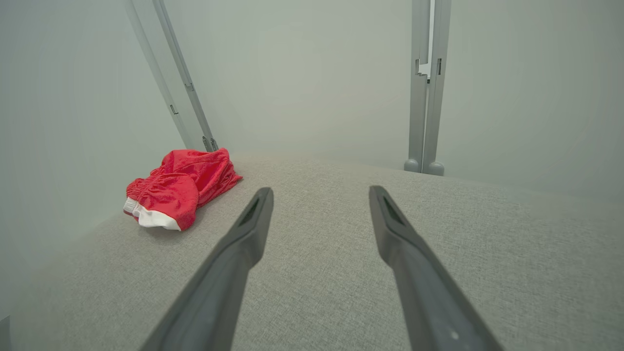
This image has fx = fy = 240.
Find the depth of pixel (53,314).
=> Roughly 27.7 centimetres from the viewpoint.
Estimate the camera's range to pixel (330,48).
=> About 67.9 centimetres.
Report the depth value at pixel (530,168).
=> I'd say 53.3 centimetres.
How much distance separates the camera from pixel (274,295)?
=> 23.4 centimetres.
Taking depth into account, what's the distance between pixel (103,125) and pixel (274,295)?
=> That's roughly 85.3 centimetres.
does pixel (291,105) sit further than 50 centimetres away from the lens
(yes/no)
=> yes
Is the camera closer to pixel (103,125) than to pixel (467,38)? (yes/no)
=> no
